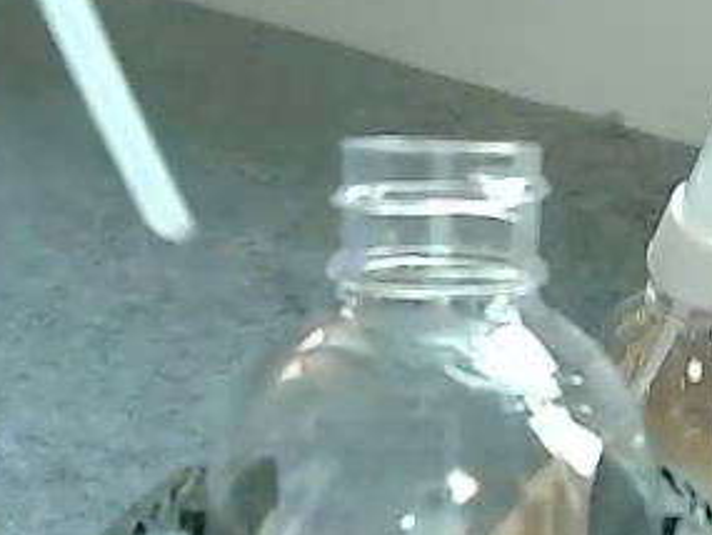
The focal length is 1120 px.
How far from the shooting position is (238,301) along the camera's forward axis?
42.3cm

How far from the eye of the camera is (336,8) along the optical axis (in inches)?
23.56

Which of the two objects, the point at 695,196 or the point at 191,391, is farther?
the point at 191,391

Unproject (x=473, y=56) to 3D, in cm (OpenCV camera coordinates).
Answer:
(5.8, -10.5, 55.6)

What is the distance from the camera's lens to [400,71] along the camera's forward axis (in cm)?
57.5

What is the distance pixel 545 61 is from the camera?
0.531m

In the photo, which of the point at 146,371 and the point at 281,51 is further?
the point at 281,51

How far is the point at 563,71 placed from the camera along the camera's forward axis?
52.7cm

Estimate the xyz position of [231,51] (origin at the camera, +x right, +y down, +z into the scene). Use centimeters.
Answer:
(-6.5, -11.4, 60.5)

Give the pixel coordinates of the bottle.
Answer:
[425, 468]

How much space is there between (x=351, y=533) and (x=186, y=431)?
265mm

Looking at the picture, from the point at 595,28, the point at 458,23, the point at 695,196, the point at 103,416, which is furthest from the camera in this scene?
the point at 458,23

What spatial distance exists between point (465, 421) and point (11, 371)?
12.35 inches

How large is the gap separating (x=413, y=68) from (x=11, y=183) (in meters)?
0.202

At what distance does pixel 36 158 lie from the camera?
0.520m

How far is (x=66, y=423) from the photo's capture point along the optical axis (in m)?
0.374

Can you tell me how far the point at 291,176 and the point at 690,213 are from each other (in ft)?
0.952

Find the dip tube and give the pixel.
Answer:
(68, 6)

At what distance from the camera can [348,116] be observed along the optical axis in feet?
1.767
